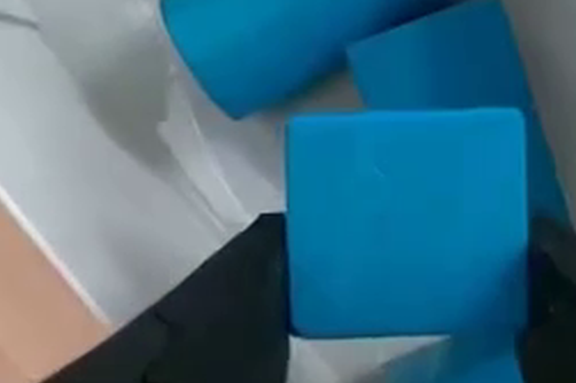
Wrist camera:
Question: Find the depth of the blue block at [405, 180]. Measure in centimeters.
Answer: 9

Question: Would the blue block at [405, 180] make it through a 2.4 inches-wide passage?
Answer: Yes

